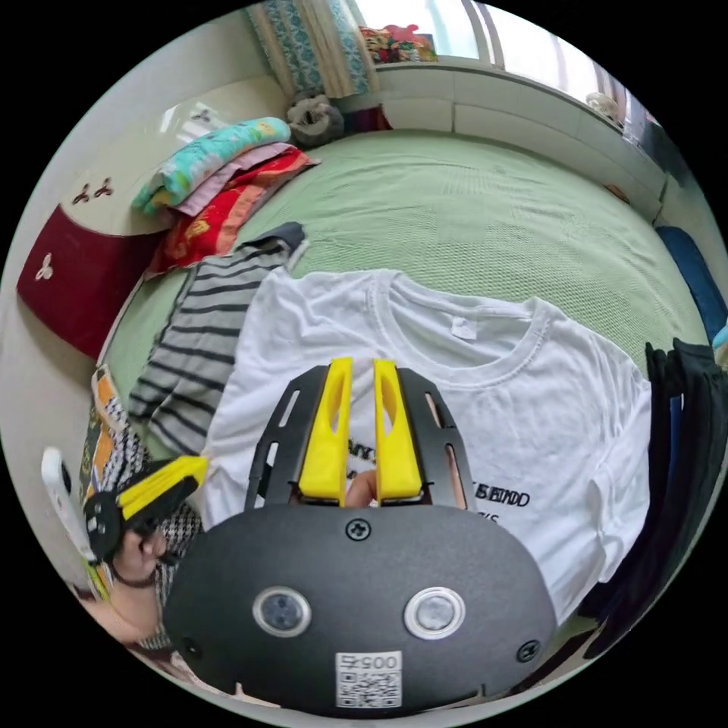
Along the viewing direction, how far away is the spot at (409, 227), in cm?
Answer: 27.3cm
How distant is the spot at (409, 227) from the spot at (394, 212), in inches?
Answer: 2.2in
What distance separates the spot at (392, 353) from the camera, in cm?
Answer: 20.7cm
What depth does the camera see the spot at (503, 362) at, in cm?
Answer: 18.2cm
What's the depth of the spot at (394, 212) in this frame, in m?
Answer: 0.296m
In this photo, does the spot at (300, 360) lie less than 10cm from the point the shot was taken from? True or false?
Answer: false
